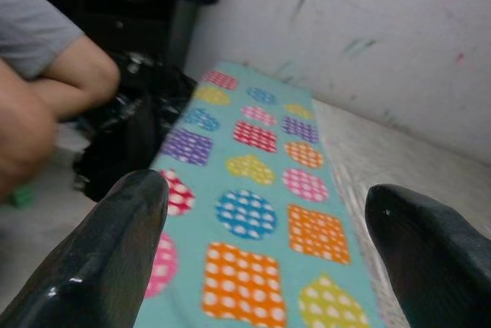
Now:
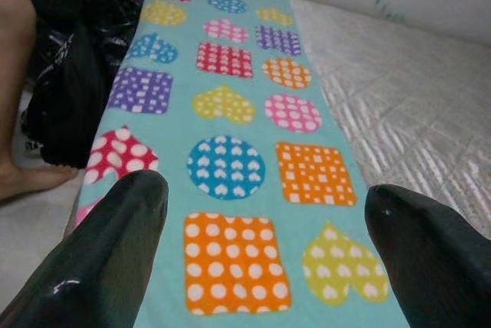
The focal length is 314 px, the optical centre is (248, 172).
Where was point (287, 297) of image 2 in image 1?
[283, 321]
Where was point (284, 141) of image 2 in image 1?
[294, 204]
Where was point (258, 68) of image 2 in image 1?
[281, 147]
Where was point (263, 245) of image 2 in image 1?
[268, 278]
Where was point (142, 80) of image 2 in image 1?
[190, 140]
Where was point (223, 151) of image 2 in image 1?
[245, 202]
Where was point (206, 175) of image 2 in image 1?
[230, 217]
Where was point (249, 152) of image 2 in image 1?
[266, 206]
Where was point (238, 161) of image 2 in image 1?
[256, 212]
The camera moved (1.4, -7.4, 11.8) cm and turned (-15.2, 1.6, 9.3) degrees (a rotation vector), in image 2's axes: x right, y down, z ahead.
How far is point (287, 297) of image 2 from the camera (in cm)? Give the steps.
Match in image 1: (283, 321)
Lens distortion: small
Without the rotation = (283, 321) rotated by (15.2, -1.6, -9.3) degrees = (287, 222)
Shift in y = 222 − 297 = -75 px
Pixels from centre = 222 − 172 = 50 px
Depth = (focal length × move down − pixels from centre × move ahead) ÷ shift = (314 × (-7.4) − 50 × 11.8) ÷ (-75) = (-2323.6 − 590) ÷ (-75) = -2913.6 ÷ (-75) = 38.8 cm
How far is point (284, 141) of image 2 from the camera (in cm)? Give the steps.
Match in image 1: (294, 204)
Lens distortion: small
Without the rotation = (294, 204) rotated by (15.2, -1.6, -9.3) degrees = (283, 113)
Shift in y = 113 − 141 = -28 px
Pixels from centre = 113 − 172 = -59 px
Depth = (focal length × move down − pixels from centre × move ahead) ÷ shift = (314 × (-7.4) − (-59) × 11.8) ÷ (-28) = (-2323.6 − (-696.2)) ÷ (-28) = -1627.4 ÷ (-28) = 58.1 cm
